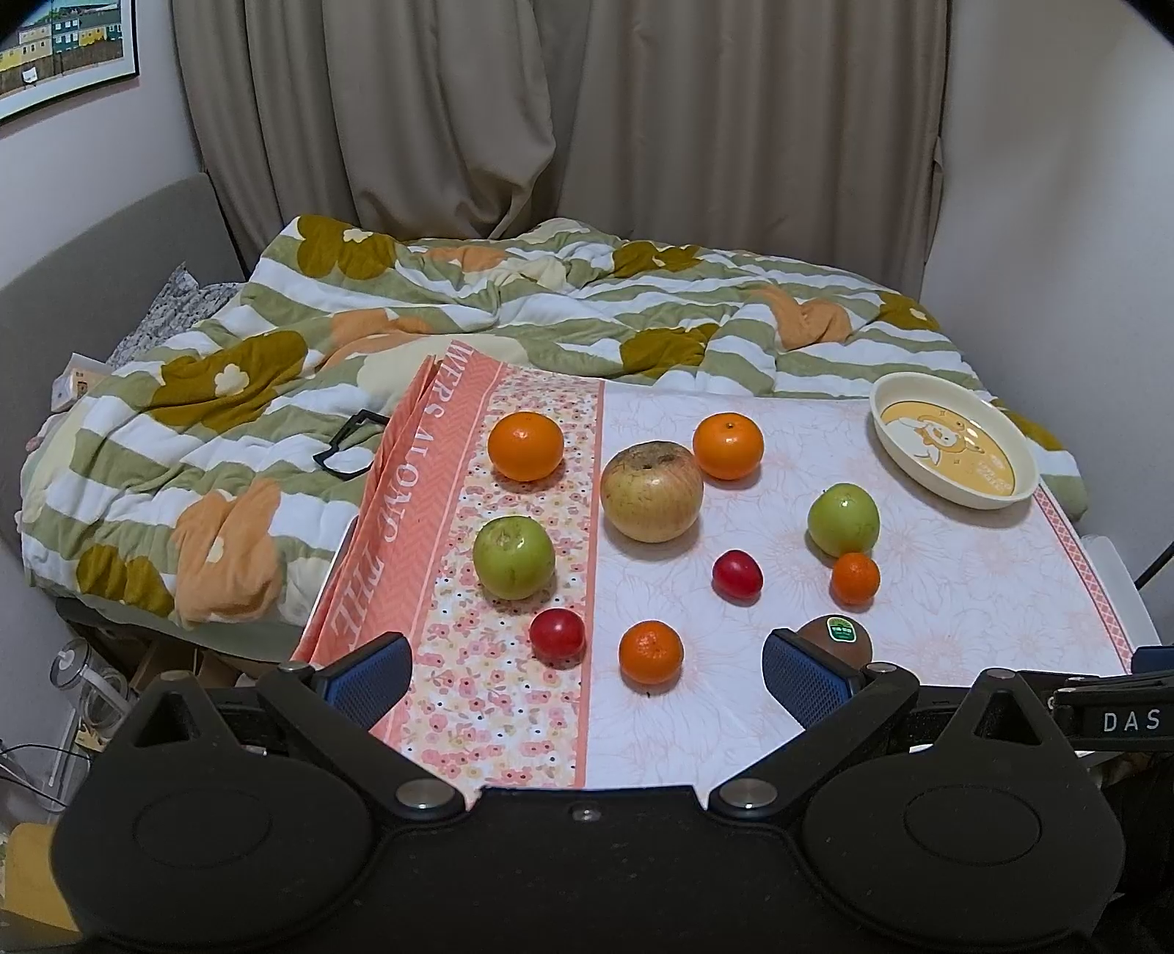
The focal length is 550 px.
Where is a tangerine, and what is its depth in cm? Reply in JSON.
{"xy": [523, 442], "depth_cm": 41.4}
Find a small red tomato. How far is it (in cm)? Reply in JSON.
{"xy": [735, 571], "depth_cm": 34.9}
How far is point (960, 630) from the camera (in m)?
0.331
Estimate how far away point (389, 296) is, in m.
1.002
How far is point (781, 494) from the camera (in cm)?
43.0
